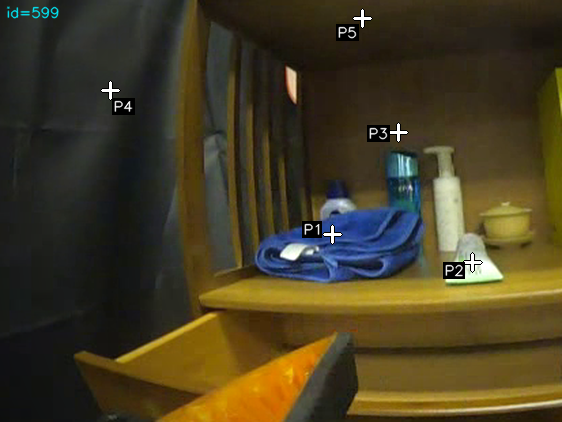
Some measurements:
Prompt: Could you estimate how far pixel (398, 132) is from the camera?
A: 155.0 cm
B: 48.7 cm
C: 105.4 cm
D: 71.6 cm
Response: D

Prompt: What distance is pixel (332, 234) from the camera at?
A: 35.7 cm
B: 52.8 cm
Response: B

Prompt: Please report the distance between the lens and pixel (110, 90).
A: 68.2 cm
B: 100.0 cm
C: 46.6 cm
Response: B

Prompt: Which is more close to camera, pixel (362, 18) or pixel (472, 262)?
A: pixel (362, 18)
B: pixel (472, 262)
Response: B

